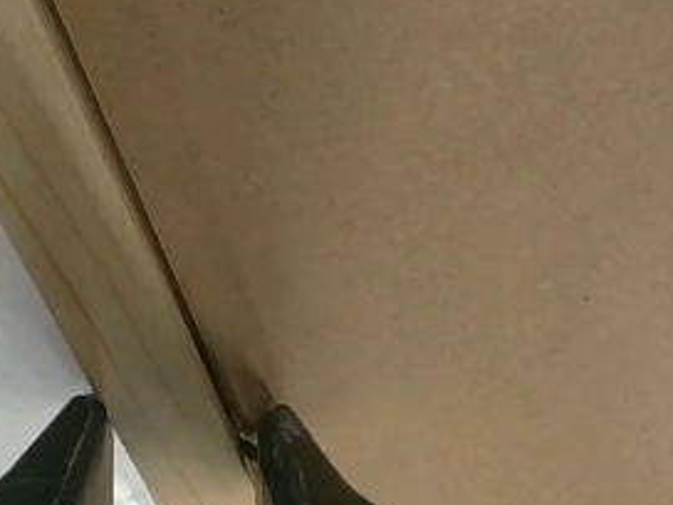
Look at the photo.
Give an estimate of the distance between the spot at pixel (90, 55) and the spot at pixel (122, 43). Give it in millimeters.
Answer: 4
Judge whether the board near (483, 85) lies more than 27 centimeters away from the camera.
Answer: no
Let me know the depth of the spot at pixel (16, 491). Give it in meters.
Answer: 0.099
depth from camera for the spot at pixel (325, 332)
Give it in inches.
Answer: 5.7
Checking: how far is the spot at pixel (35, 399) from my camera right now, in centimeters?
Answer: 14.6
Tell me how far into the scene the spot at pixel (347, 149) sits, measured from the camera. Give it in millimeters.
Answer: 130
